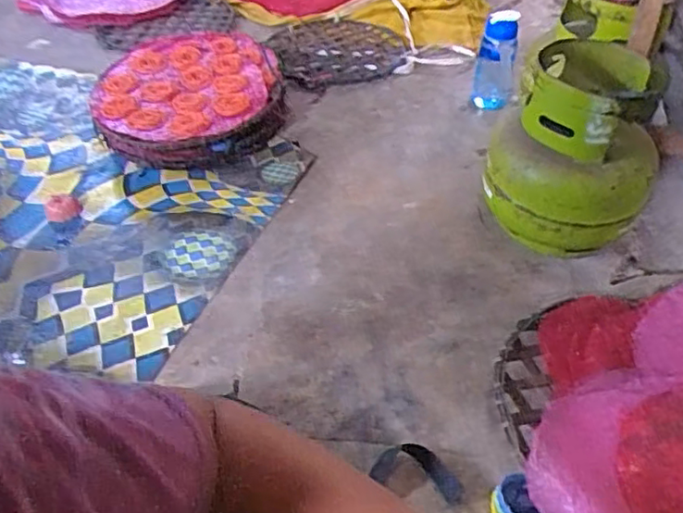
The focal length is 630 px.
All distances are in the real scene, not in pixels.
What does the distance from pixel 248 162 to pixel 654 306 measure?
0.785 m

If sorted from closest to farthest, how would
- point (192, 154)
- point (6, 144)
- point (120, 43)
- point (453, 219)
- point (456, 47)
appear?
point (453, 219) < point (192, 154) < point (6, 144) < point (456, 47) < point (120, 43)

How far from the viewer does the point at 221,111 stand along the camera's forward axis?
130.9cm

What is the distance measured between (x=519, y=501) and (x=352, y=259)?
48.2 centimetres

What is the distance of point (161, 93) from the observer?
4.500 ft

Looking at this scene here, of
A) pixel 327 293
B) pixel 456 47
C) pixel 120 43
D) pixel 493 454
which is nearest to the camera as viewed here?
pixel 493 454

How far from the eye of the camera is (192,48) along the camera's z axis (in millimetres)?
1476

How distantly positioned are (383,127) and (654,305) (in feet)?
2.196

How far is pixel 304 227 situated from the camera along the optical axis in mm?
1136

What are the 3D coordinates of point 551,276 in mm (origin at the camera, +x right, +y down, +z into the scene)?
(339, 32, 1025)

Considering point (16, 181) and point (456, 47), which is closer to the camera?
point (16, 181)

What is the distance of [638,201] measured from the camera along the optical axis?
934 mm

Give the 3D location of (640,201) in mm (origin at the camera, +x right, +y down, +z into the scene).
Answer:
(441, -81, 933)

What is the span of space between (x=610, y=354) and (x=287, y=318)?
0.464 metres

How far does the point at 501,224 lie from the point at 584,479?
0.507 m

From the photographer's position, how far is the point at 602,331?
909 millimetres

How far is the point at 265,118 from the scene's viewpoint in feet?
4.084

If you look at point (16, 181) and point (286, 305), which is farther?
point (16, 181)

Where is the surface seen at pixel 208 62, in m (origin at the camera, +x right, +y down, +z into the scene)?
(-0.303, -0.443, 1.447)

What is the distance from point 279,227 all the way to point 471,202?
354mm

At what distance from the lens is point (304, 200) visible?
1.197 m

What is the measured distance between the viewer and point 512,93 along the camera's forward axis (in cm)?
137.4

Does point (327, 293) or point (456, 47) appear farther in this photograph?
point (456, 47)
